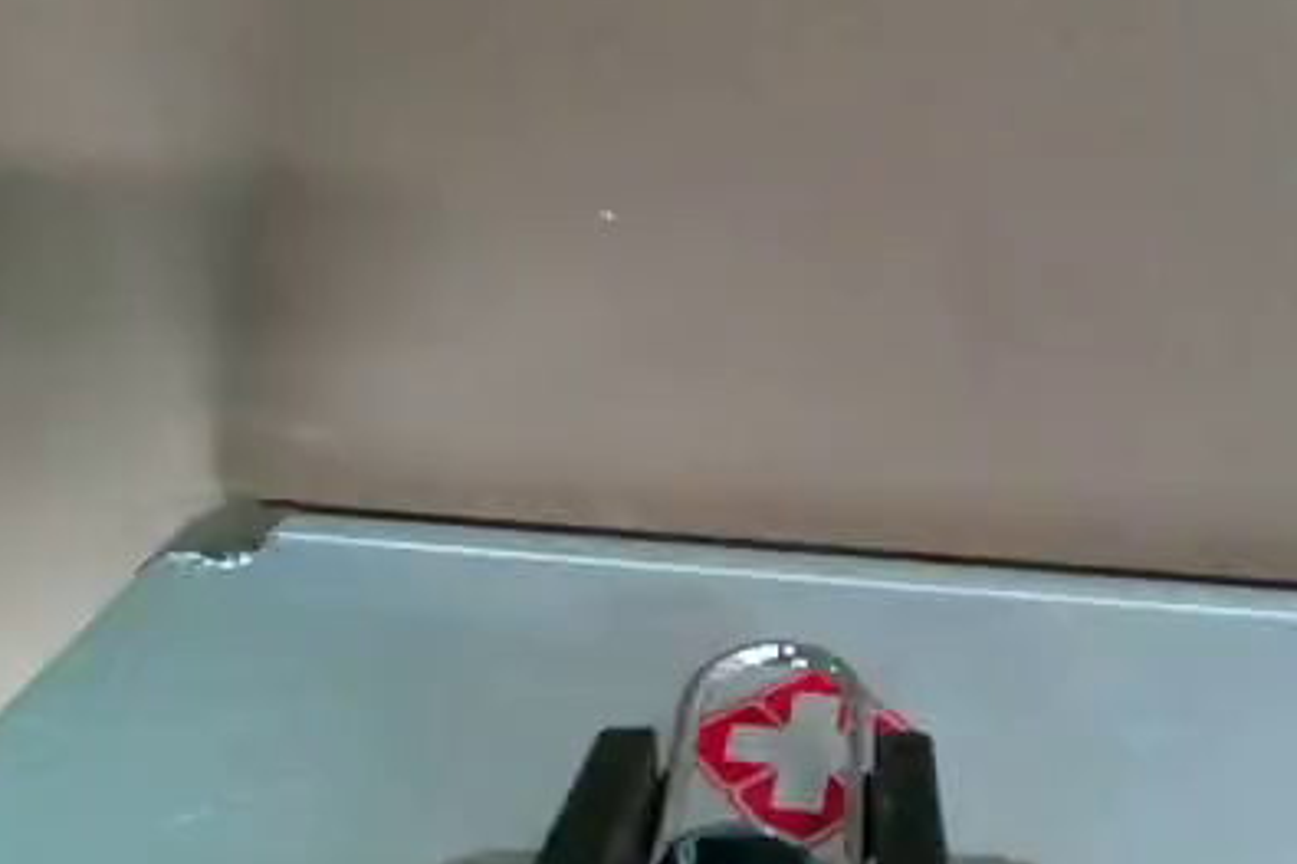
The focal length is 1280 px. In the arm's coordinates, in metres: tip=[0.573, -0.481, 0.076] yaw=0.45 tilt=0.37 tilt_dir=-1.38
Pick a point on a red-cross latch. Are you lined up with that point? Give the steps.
Red-cross latch: pixel (776, 760)
Where the gripper would land: (772, 781)
Error right in the picture: about 0.000 m
Error up in the picture: about -0.001 m
Picture right, in the arm's axes = (cos(yaw), sin(yaw)) = (cos(0.45), sin(0.45)) = (0.900, 0.435)
Picture up, in the arm's axes = (-sin(yaw), cos(yaw)) = (-0.435, 0.900)
Move = error right * picture right + error up * picture up = 0.000 * (0.900, 0.435) + (-0.001) * (-0.435, 0.900) = (0.000, -0.001) m
Goal = tip + move = (0.573, -0.481) + (0.000, -0.001) = (0.573, -0.482) m
Distance to move = sqrt(0.000^2 + (-0.001)^2) = 0.001 m
Lined up (within 0.02 m)? 0.001 < 0.02, so yes
